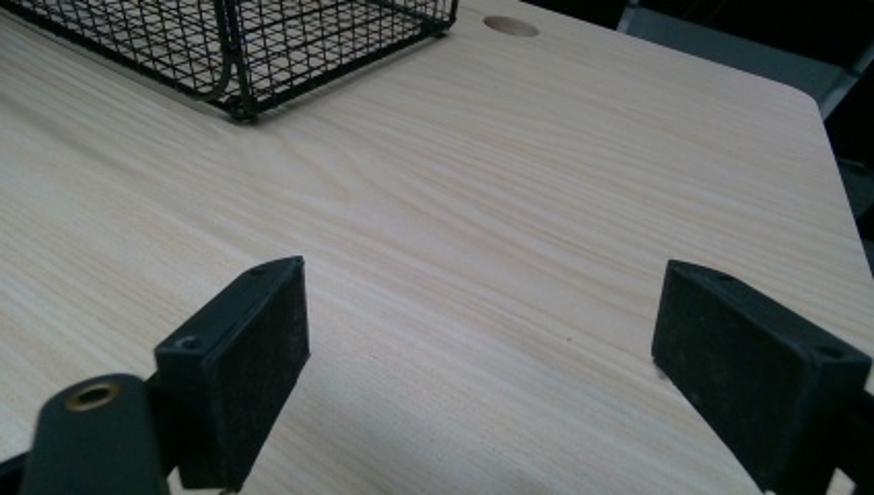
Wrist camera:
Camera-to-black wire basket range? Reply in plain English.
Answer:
Looking through the camera, the black wire basket is about 11.7 inches away.
